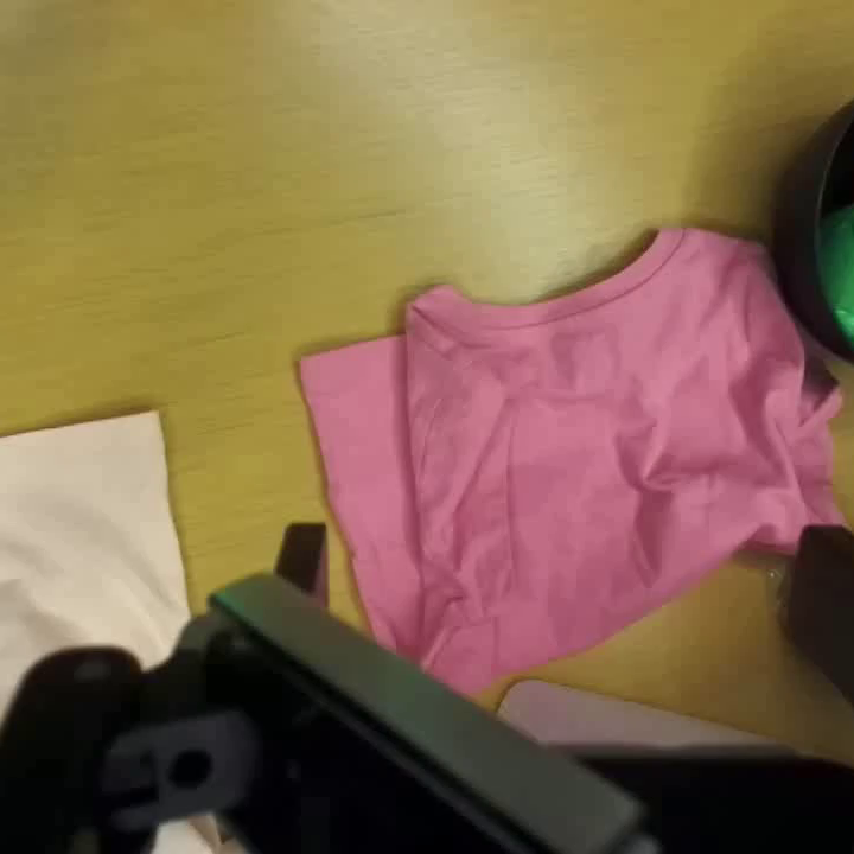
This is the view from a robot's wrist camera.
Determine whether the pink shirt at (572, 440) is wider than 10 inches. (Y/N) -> N
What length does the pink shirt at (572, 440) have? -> 28.0 centimetres
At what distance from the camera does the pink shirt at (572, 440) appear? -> 48.0 centimetres
